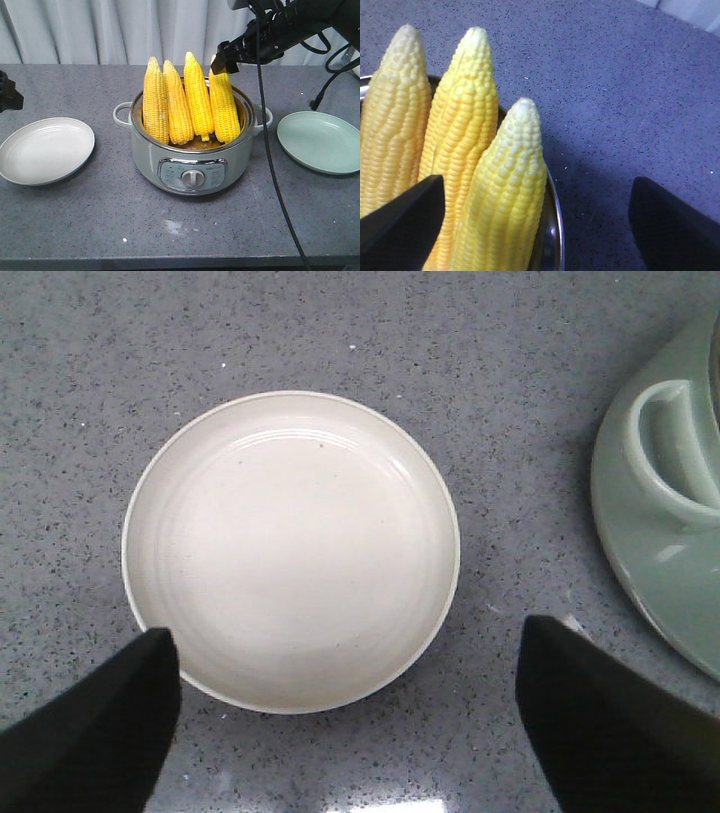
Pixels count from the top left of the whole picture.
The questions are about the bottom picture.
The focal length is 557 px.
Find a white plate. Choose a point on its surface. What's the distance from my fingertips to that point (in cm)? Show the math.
Where the fingertips would meet: at (349, 658), depth ≈ 12.0 cm
White plate: at (293, 553), depth ≈ 34.8 cm
Ahead = object depth − fingertip depth = 34.8 − 12.0 = 22.8 cm
Right of the fingertips ≈ -3.5 cm
Down from the fingertips ≈ -0.8 cm
Straight-line distance = √(ahead² + right² + down²) = √(22.8² + (-3.5)² + (-0.8)²) = 23.1 cm
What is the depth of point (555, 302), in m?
0.448
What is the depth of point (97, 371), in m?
0.393
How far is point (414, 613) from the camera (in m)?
0.330
